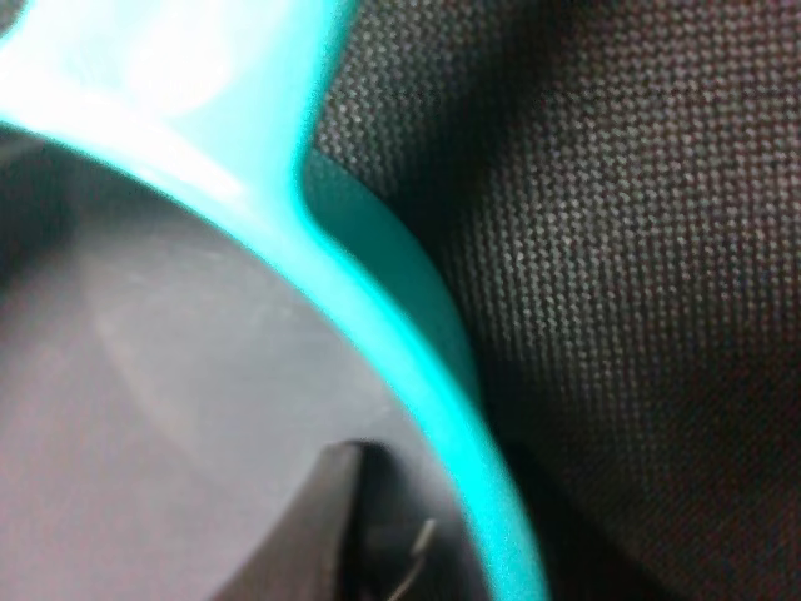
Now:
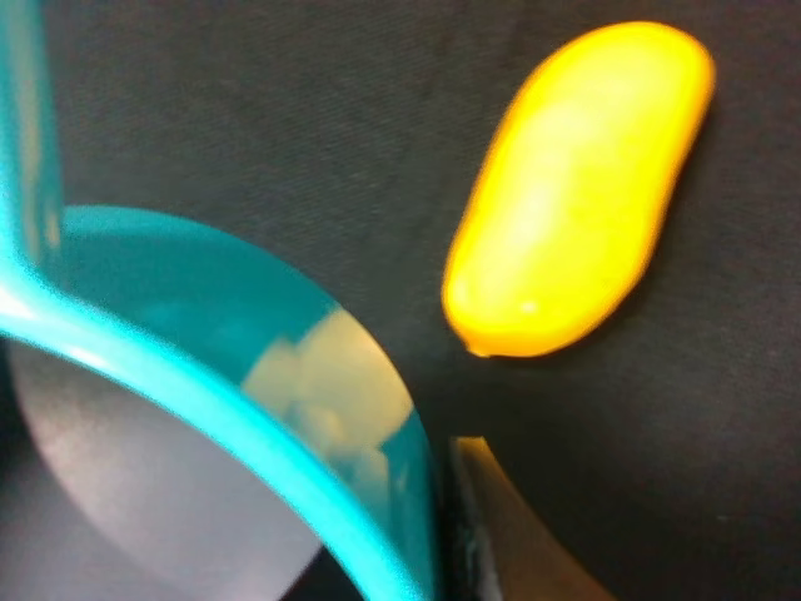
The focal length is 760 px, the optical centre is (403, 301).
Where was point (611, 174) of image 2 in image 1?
out of view
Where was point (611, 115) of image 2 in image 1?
out of view
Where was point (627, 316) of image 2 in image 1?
out of view
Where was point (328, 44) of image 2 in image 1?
out of view
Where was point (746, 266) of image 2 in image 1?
out of view
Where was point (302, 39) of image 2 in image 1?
out of view
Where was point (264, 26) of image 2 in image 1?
out of view
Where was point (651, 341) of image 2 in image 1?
out of view
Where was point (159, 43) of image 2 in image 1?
out of view
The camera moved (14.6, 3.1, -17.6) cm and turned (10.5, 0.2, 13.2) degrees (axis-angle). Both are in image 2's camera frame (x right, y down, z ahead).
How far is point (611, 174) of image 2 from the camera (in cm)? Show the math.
Same point in image 1: out of view, so can't triangulate
Estimated depth ≈ 24.1 cm
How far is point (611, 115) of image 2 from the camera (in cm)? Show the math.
Same point in image 1: out of view, so can't triangulate
Estimated depth ≈ 24.2 cm
